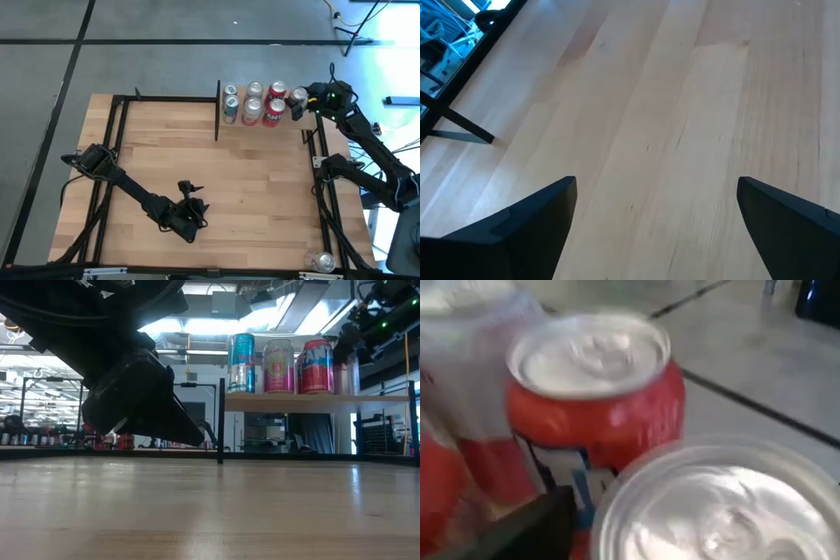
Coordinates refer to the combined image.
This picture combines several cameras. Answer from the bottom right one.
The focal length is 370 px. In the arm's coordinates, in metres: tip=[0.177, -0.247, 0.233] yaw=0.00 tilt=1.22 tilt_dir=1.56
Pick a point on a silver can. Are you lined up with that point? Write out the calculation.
Silver can: at (734, 546)
Going straight down, the gripper lands at: (701, 509)
Error right in the image ≈ 0.004 m
Error up in the image ≈ -0.024 m
Image right, in the arm's axes = (cos(yaw), sin(yaw)) = (cos(0.00), sin(0.00)) = (1.000, 0.000)
Image up, in the arm's axes = (-sin(yaw), cos(yaw)) = (0.000, 1.000)
Move = error right × image right + error up × image up = 0.004 × (1.000, 0.000) + (-0.024) × (0.000, 1.000) = (0.004, -0.024) m
Goal = tip + move = (0.177, -0.247) + (0.004, -0.024) = (0.181, -0.271) m
Length of the move = √(0.004² + (-0.024)²) = 0.024 m
Lined up (within 0.02 m)? 0.024 ≥ 0.02, so no
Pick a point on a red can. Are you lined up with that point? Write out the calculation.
Red can: at (600, 399)
Going straight down, the gripper lands at: (701, 509)
Error right in the image ≈ -0.031 m
Error up in the image ≈ 0.026 m
Image right, in the arm's axes = (cos(yaw), sin(yaw)) = (cos(0.00), sin(0.00)) = (1.000, 0.000)
Image up, in the arm's axes = (-sin(yaw), cos(yaw)) = (0.000, 1.000)
Move = error right × image right + error up × image up = -0.031 × (1.000, 0.000) + 0.026 × (0.000, 1.000) = (-0.031, 0.026) m
Goal = tip + move = (0.177, -0.247) + (-0.031, 0.026) = (0.146, -0.221) m
Length of the move = √((-0.031)² + 0.026²) = 0.040 m
Lined up (within 0.02 m)? 0.040 ≥ 0.02, so no
